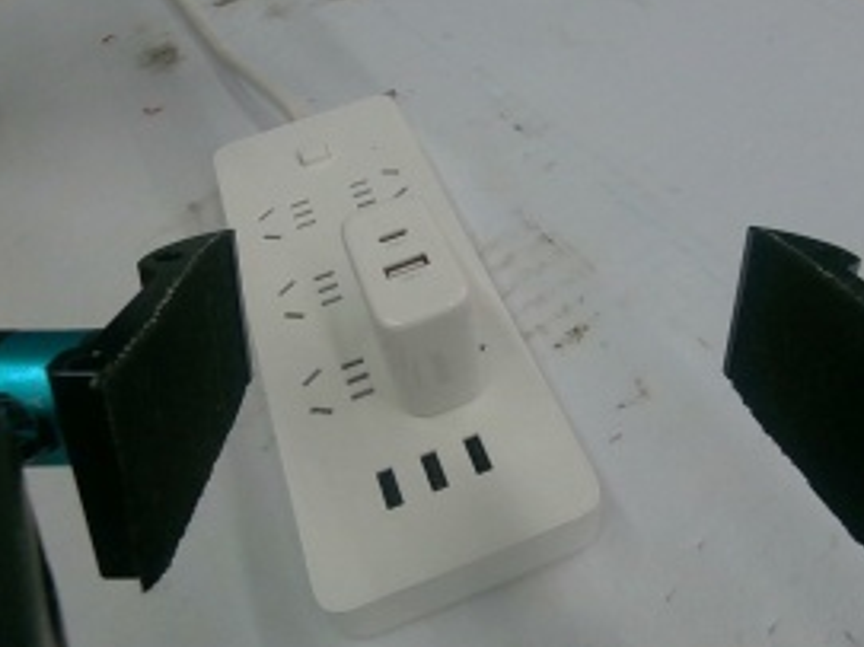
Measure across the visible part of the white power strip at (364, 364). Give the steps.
Actual size ≈ 8.5 cm
Edges: (269, 402), (503, 309)
Size in the image = √((503 − 269)² + (402 − 309)²) = 252 px
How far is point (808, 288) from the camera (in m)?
0.092
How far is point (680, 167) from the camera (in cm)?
30.9
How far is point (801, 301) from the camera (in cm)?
9.4
